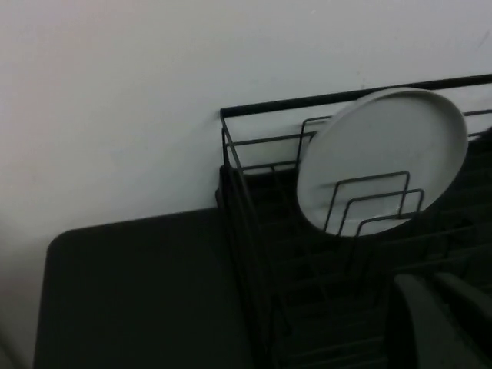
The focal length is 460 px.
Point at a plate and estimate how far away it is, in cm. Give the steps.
Pixel: (405, 132)
Edges: (302, 213), (458, 109)
Apparent size = sqrt((458 - 302)^2 + (213 - 109)^2) = 187 px
Real size: about 20.7 cm
Distance from the camera = focal length * real size / apparent size = 460 * 20.7 / 187 = 50.9 cm
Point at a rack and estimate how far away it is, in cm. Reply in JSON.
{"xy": [313, 286], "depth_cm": 53.5}
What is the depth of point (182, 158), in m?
0.620
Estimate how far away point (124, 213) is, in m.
0.665
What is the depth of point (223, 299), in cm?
54.8
